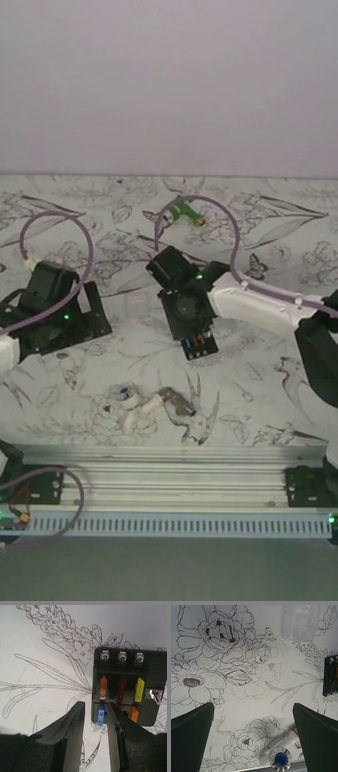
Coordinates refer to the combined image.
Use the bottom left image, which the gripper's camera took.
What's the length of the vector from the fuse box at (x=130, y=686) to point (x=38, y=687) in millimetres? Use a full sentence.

Going straight from the fuse box at (x=130, y=686) to point (x=38, y=687) covers 95 mm.

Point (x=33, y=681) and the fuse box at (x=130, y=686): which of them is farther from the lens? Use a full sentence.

Out of point (x=33, y=681) and the fuse box at (x=130, y=686), the one further from the camera is point (x=33, y=681).

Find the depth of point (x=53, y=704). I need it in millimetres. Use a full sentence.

The estimated depth of point (x=53, y=704) from the camera is 193 mm.

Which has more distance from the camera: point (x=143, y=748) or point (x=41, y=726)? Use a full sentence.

Seen from the camera, of point (x=41, y=726) and point (x=143, y=748) the further one is point (x=41, y=726).

